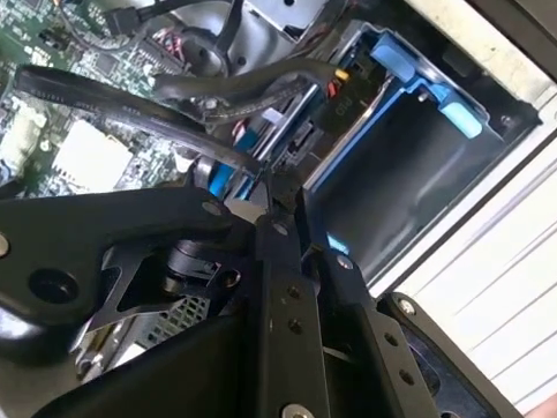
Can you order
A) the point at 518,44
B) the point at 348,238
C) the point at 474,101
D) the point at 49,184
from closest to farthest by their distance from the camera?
the point at 518,44 → the point at 474,101 → the point at 348,238 → the point at 49,184

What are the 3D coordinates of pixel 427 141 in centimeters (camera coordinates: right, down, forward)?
(7.7, -3.5, 23.8)

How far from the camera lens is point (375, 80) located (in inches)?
6.69

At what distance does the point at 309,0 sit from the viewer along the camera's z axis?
8.20 inches

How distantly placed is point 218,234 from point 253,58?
227 mm

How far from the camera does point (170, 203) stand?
0.335 feet

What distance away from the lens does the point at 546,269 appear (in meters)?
0.362

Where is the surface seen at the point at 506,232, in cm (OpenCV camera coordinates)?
(17.5, 1.8, 35.1)

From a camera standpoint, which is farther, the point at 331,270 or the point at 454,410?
the point at 331,270

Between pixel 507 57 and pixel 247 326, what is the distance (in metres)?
0.123

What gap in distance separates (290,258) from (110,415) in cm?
5.7

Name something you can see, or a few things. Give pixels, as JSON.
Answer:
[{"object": "black cable", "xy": [132, 107]}]

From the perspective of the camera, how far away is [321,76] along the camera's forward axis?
0.162 meters

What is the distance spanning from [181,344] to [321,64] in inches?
4.59

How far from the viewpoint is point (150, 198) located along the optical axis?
10.0 cm

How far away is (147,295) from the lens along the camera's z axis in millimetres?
98

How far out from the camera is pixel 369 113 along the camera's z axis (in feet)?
0.587

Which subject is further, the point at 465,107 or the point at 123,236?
the point at 465,107
